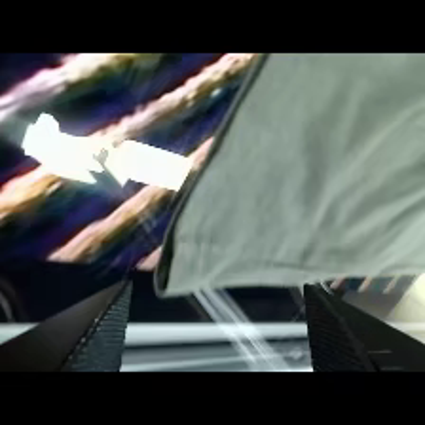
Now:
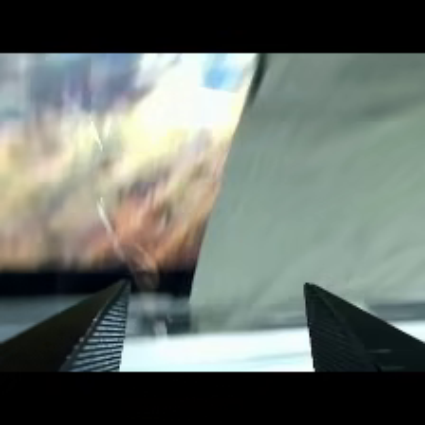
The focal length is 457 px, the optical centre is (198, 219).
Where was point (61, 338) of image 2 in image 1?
on the gripper
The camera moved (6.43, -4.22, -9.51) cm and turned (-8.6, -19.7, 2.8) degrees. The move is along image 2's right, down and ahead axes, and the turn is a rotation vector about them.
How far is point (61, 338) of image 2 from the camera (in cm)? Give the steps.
Match in image 1: it moves with the camera, so can't triangulate
Depth by eye ≈ 8.5 cm
